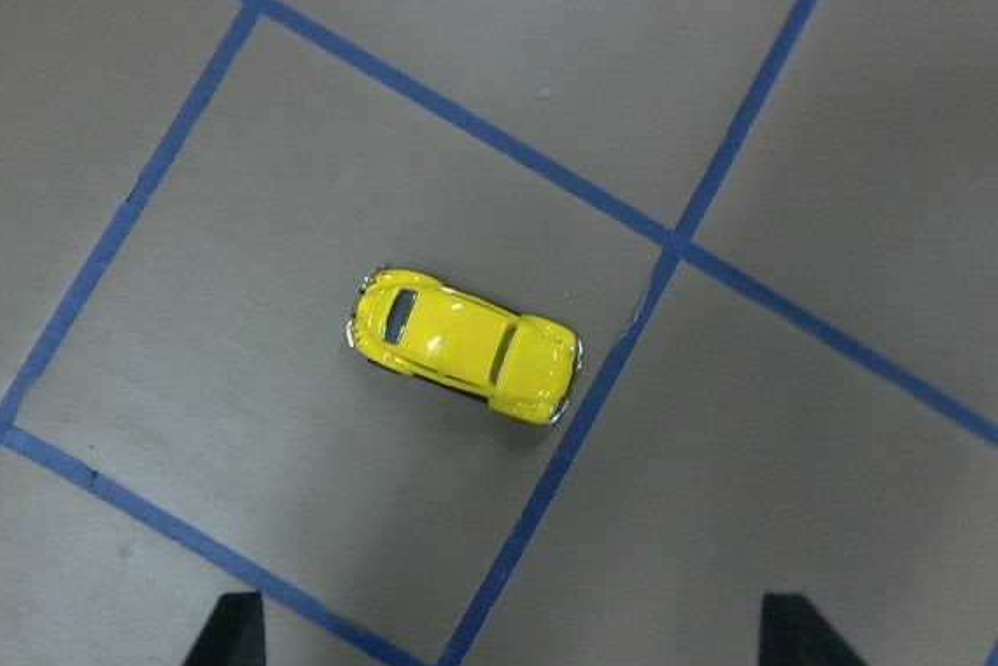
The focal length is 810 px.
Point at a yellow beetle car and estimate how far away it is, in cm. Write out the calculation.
Location: (517, 361)
Opposite edges: (355, 303), (572, 383)
Span in pixels = √((572 - 355)² + (383 - 303)²) = 231 px
Physical span ≈ 10.6 cm
Depth = focal length × physical span / span in pixels = 810 × 10.6 / 231 = 37.2 cm
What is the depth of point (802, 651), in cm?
12.7
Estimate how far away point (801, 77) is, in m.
0.41
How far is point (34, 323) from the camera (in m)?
0.37
